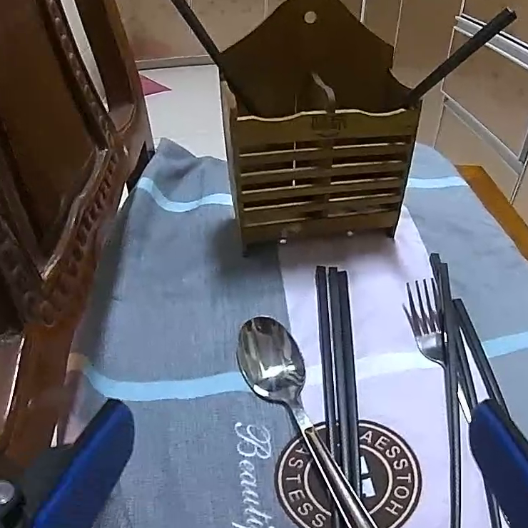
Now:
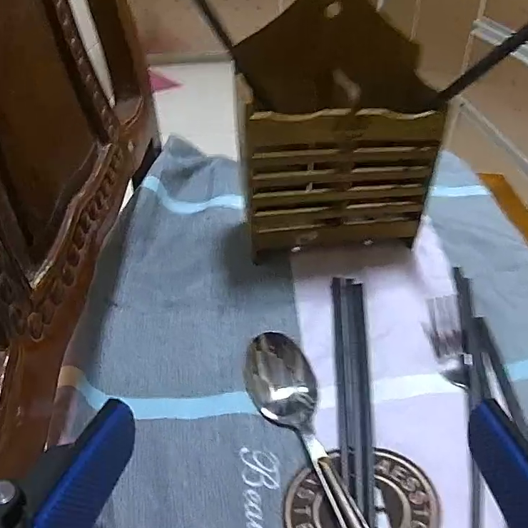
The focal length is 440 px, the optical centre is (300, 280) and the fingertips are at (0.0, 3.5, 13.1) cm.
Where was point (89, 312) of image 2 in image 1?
[93, 306]
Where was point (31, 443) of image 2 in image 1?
[43, 426]
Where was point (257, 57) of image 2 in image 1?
[240, 63]
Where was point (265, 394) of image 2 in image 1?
[257, 373]
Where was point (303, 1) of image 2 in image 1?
[282, 9]
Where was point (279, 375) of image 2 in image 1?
[269, 355]
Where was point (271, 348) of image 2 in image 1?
[261, 330]
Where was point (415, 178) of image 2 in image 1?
[392, 171]
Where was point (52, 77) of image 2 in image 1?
[53, 84]
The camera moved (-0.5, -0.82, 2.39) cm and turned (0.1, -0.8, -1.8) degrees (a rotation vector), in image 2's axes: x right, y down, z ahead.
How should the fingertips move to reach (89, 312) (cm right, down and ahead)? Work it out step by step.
In image 1: (93, 306)
Lens distortion: too large to triangulate
Depth by eye ≈ 27.9 cm
Right of the camera ≈ -14.6 cm
Down from the camera ≈ 2.3 cm
From the fingertips = (right, down, depth) − fingertips = (-14.6, 2.3, 27.9) − (0.0, 3.5, 13.1) = (-14.6, -1.2, 14.8) cm
If I closed now, would that point be between the fingertips? no
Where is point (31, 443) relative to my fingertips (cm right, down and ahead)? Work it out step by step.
In image 1: (43, 426)
Lens distortion: too large to triangulate
Depth by eye ≈ 15.2 cm
Right of the camera ≈ -11.5 cm
Down from the camera ≈ 6.9 cm
From the fingertips = (right, down, depth) − fingertips = (-11.5, 6.9, 15.2) − (0.0, 3.5, 13.1) = (-11.5, 3.4, 2.1) cm
If I closed now, would that point be between the fingertips? no
